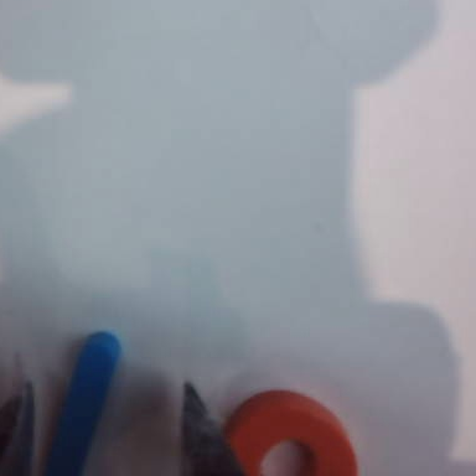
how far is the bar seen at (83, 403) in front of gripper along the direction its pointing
Estimated 0.5 centimeters.

